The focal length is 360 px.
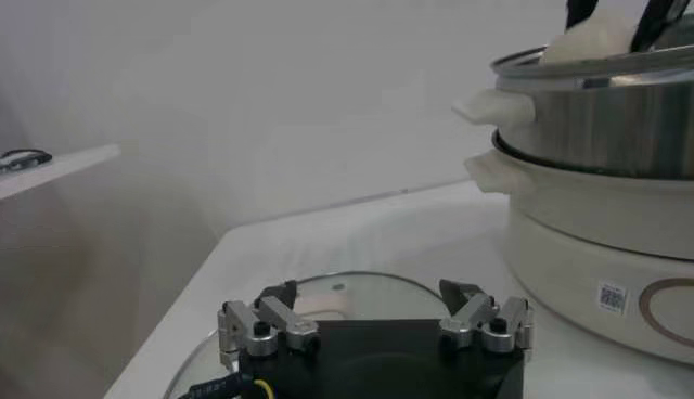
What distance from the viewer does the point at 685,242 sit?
214mm

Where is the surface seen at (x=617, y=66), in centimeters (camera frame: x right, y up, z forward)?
(16.1, 8.3, 21.1)

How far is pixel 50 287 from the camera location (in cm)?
78.8

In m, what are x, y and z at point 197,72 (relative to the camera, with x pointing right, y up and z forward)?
(-0.255, 0.228, 0.609)

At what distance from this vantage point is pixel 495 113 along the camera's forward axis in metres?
0.275

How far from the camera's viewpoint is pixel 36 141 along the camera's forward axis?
661mm

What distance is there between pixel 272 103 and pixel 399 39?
239mm

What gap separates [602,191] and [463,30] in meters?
0.436

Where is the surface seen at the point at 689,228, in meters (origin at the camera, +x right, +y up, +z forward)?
(0.203, -0.013, 0.210)

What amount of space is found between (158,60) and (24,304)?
65.8 cm

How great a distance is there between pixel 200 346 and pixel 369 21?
52.6cm

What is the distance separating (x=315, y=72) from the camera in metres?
0.605

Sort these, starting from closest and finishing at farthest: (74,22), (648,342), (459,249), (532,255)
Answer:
(648,342)
(532,255)
(459,249)
(74,22)

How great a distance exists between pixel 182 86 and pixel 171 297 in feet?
1.505

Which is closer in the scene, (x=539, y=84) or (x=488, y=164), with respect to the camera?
(x=539, y=84)

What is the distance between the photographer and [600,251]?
25.3cm

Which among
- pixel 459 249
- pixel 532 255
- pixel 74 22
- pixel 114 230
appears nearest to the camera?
pixel 532 255

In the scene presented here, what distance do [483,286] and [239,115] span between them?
0.490m

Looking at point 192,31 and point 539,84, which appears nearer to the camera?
point 539,84

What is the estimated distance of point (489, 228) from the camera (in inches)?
19.15

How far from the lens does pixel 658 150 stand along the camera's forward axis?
20.6 centimetres

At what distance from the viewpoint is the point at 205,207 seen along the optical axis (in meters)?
0.706
